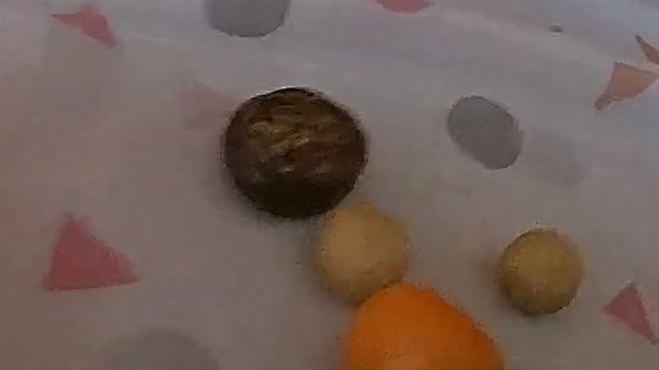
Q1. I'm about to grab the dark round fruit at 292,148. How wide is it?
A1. About 4.0 cm

